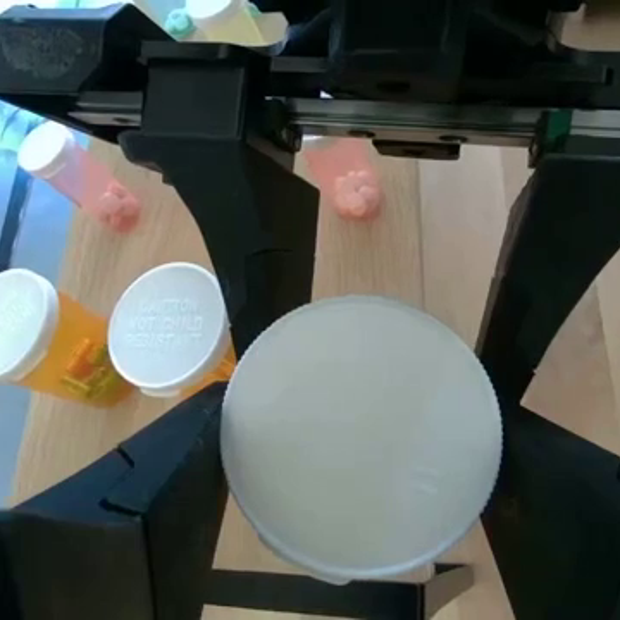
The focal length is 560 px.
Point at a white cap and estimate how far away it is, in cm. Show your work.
Position in the image: (362, 438)
Edges: (345, 299), (377, 576)
Apparent size = sqrt((377 - 345)^2 + (576 - 299)^2) = 279 px
Physical size: about 5.0 cm
Distance = focal length * physical size / apparent size = 560 * 5.0 / 279 = 10.0 cm
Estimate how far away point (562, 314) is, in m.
0.113
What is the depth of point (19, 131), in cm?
206.4
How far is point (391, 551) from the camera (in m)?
0.095
